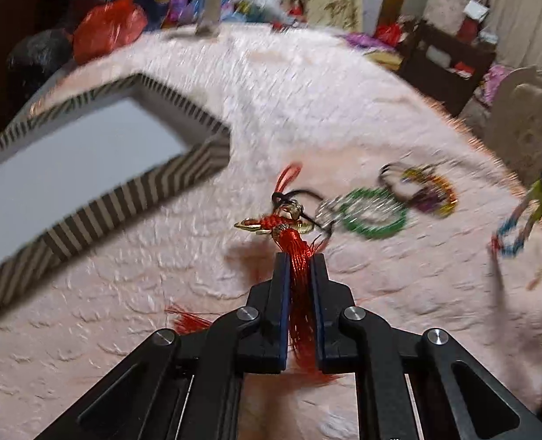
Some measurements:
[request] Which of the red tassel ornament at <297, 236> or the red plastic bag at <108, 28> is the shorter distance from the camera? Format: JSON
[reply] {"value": "red tassel ornament"}
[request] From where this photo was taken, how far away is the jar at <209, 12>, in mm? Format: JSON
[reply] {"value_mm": 572}
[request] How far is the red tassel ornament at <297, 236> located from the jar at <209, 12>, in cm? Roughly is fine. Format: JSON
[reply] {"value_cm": 75}
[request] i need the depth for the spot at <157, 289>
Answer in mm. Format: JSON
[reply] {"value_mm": 169}
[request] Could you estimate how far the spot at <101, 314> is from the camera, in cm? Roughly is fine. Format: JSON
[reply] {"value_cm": 15}
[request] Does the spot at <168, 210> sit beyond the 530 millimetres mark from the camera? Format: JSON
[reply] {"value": false}
